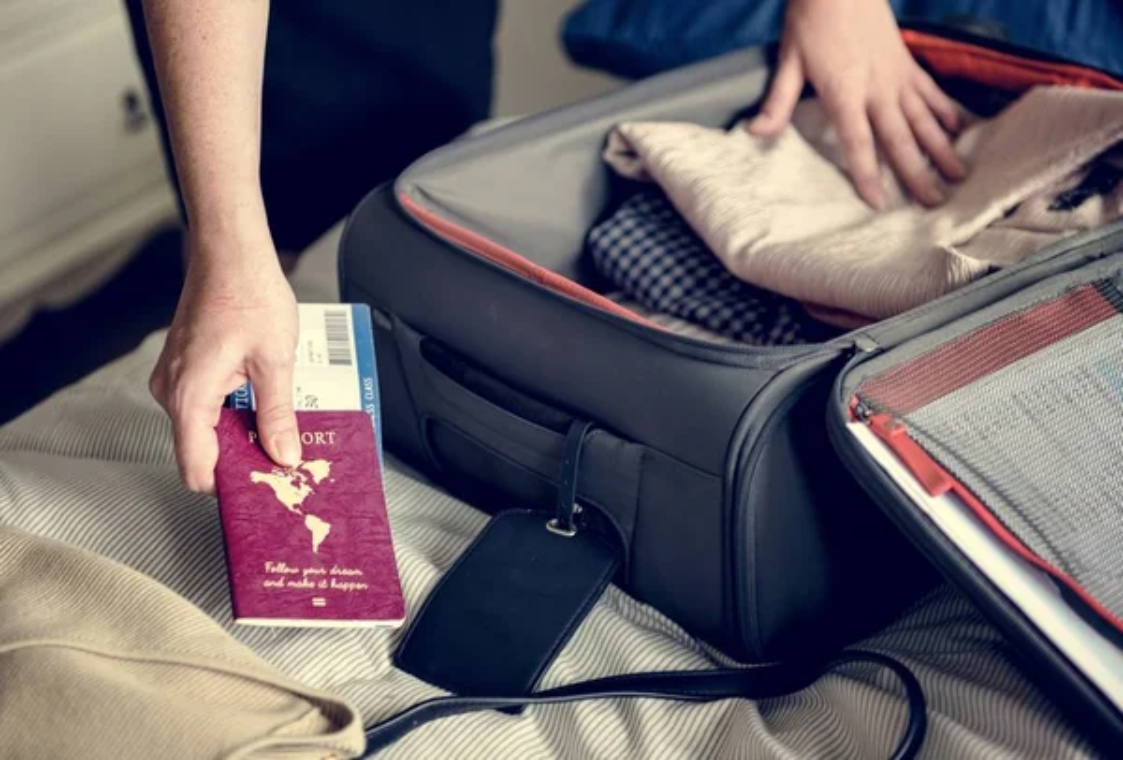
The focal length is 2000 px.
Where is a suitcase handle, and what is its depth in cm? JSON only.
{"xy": [511, 442], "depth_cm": 124.3}
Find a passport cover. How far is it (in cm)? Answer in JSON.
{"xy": [307, 525], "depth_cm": 113.8}
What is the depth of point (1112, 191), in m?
1.315
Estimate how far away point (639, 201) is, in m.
1.437
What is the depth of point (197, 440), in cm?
113.1
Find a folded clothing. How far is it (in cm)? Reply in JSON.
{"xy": [689, 277], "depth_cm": 138.5}
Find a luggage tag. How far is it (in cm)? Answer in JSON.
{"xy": [511, 598], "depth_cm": 118.9}
